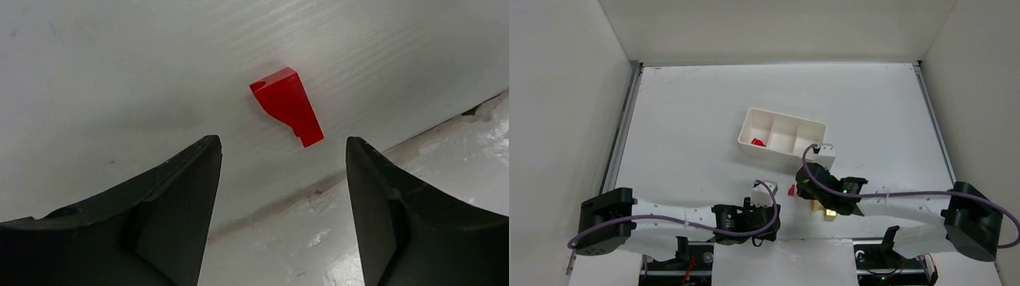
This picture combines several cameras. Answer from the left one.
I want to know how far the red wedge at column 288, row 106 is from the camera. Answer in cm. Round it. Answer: 15 centimetres.
